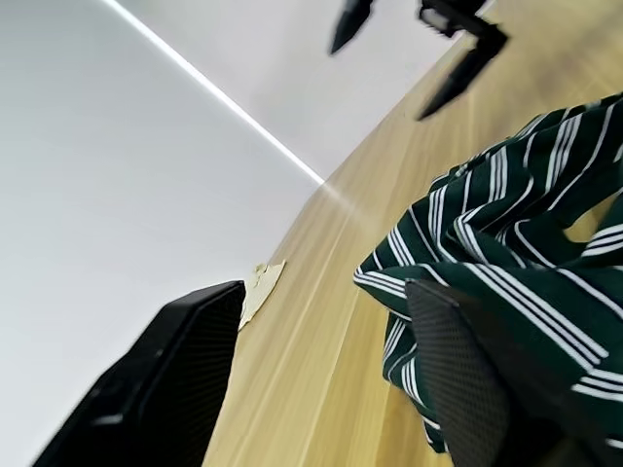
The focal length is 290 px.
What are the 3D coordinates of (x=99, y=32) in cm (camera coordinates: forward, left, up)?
(78.6, 58.4, 59.9)

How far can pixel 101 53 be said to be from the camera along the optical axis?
77.6 centimetres

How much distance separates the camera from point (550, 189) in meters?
0.181

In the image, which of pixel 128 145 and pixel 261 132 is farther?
pixel 261 132

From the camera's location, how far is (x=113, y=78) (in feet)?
2.543

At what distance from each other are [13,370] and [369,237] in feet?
2.174

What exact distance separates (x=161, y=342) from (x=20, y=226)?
0.766 meters

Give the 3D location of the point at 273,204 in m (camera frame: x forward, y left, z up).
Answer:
(0.933, 0.137, 0.156)

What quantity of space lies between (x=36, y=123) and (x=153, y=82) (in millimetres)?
310

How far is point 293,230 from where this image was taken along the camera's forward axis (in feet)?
2.815

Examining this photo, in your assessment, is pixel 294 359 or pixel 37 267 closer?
pixel 294 359

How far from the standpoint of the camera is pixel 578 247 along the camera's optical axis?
6.23 inches

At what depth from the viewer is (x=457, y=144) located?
35.9 centimetres

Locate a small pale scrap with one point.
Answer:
(258, 288)

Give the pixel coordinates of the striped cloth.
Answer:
(516, 263)

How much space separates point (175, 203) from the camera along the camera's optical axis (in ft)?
2.533

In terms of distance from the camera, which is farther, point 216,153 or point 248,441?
point 216,153

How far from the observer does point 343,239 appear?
0.482 metres

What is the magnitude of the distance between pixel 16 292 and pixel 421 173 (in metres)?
0.745
